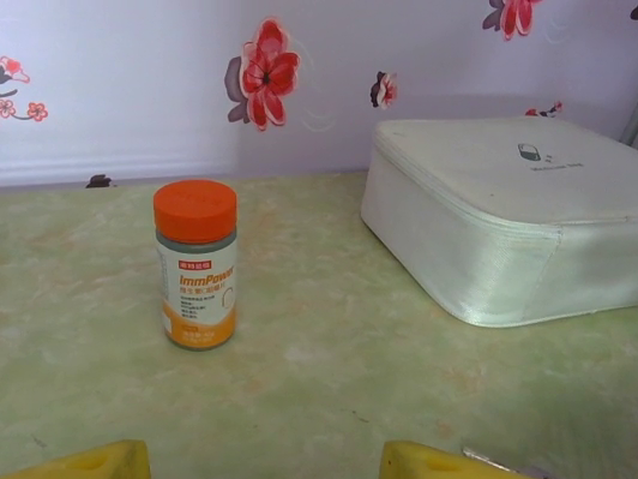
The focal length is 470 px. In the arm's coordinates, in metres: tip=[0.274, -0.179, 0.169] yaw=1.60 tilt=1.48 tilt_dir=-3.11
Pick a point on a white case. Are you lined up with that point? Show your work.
White case: pixel (499, 229)
Spot straight below the gripper: below the image
Offset right in the image ≈ 0.166 m
Offset up in the image ≈ 0.235 m
Image right, in the arm's axes = (cos(yaw), sin(yaw)) = (cos(1.60), sin(1.60)) = (-0.029, 1.000)
Image up, in the arm's axes = (-sin(yaw), cos(yaw)) = (-1.000, -0.029)
Move = offset right · image right + offset up · image up = 0.166 · (-0.029, 1.000) + 0.235 · (-1.000, -0.029) = (-0.240, 0.159) m
Goal = tip + move = (0.274, -0.179) + (-0.240, 0.159) = (0.034, -0.020) m
Length of the move = √((-0.240)² + 0.159²) = 0.288 m
Lined up (within 0.02 m)? 0.288 ≥ 0.02, so no
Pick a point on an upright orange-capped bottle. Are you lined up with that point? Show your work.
Upright orange-capped bottle: pixel (196, 270)
Spot straight below the gripper: below the image
Offset right in the image ≈ -0.040 m
Offset up in the image ≈ 0.183 m
Image right, in the arm's axes = (cos(yaw), sin(yaw)) = (cos(1.60), sin(1.60)) = (-0.029, 1.000)
Image up, in the arm's axes = (-sin(yaw), cos(yaw)) = (-1.000, -0.029)
Move = offset right · image right + offset up · image up = -0.040 · (-0.029, 1.000) + 0.183 · (-1.000, -0.029) = (-0.182, -0.045) m
Goal = tip + move = (0.274, -0.179) + (-0.182, -0.045) = (0.092, -0.224) m
Length of the move = √((-0.182)² + (-0.045)²) = 0.187 m
Lined up (within 0.02 m)? 0.187 ≥ 0.02, so no
